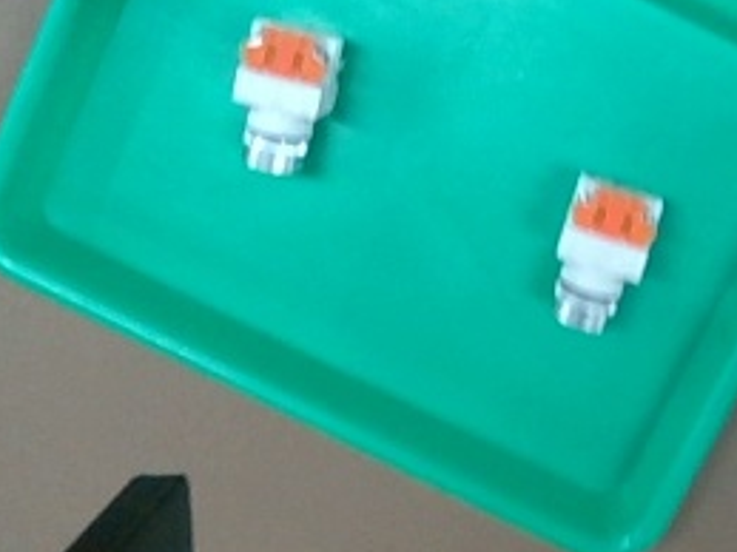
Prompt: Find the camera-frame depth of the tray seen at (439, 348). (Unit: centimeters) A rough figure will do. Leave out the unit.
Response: 52

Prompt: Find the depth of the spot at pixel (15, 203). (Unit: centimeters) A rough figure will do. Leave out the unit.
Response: 53

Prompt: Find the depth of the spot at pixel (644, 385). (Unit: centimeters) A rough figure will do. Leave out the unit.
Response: 50

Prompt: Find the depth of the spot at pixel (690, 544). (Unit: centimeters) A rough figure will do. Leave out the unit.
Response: 52

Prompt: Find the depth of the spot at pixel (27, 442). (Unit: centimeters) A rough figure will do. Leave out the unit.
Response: 57

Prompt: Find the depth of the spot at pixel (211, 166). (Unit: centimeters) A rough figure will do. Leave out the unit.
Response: 52

